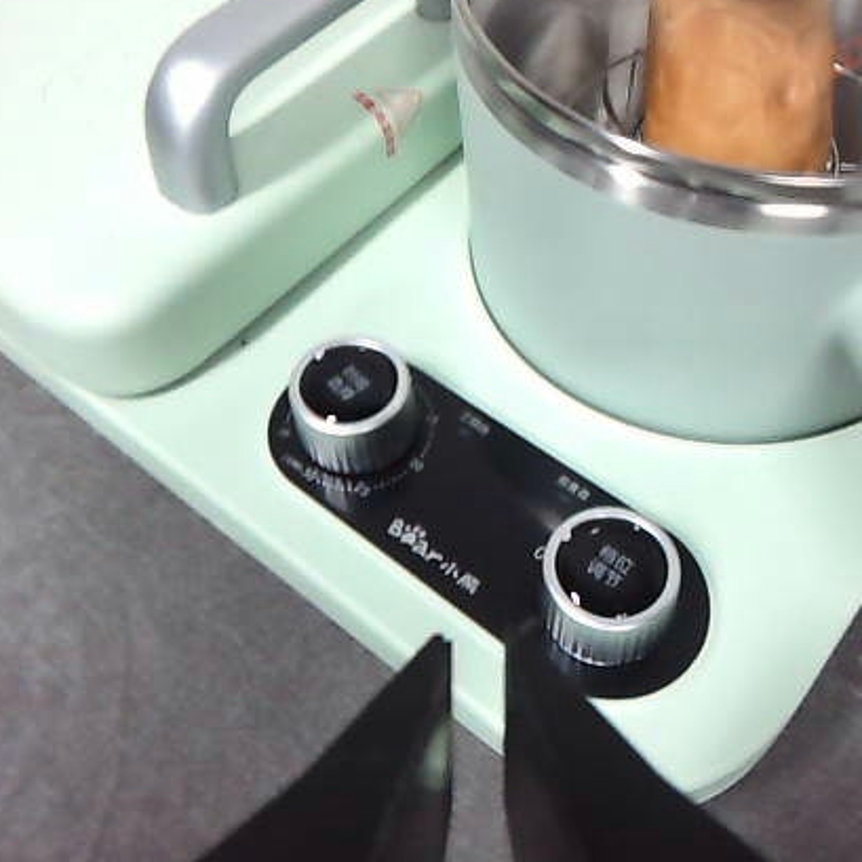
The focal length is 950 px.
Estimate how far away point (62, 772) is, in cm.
27.5
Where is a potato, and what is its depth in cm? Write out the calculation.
Position in the image: (742, 53)
Edge pixels: (650, 46), (833, 59)
Size in pixels = √((833 - 650)² + (59 - 46)²) = 183 px
Actual size ≈ 4.6 cm
Depth = focal length · actual size / size in pixels = 950 · 4.6 / 183 = 23.9 cm
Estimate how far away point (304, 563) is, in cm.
24.9
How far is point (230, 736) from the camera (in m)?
0.279
